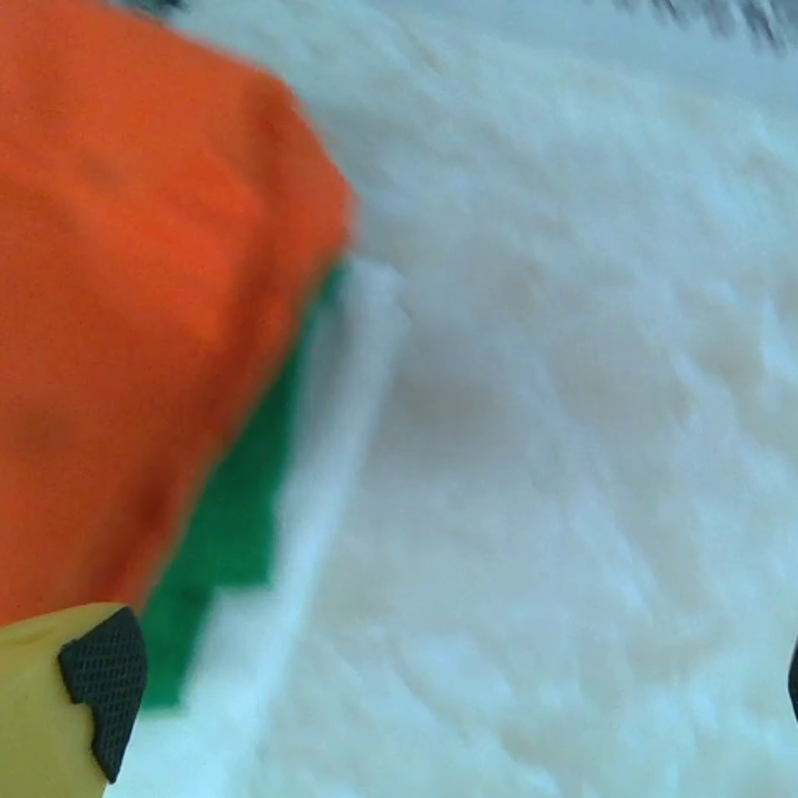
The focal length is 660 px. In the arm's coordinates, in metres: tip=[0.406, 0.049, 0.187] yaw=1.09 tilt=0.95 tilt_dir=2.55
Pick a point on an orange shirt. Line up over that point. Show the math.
Orange shirt: at (90, 300)
Going straight down, the gripper lands at: (394, 709)
Gap right in the picture ≈ -0.090 m
Gap up in the picture ≈ 0.088 m
Picture right, in the arm's axes = (cos(yaw), sin(yaw)) = (cos(1.09), sin(1.09)) = (0.462, 0.887)
Picture up, in the arm's axes = (-sin(yaw), cos(yaw)) = (-0.887, 0.462)
Move = gap right · picture right + gap up · picture up = -0.090 · (0.462, 0.887) + 0.088 · (-0.887, 0.462) = (-0.120, -0.039) m
Target = tip + move = (0.406, 0.049) + (-0.120, -0.039) = (0.286, 0.010) m
Length of the move = √((-0.120)² + (-0.039)²) = 0.126 m
Lined up already (within 0.02 m)? 0.126 ≥ 0.02, so no
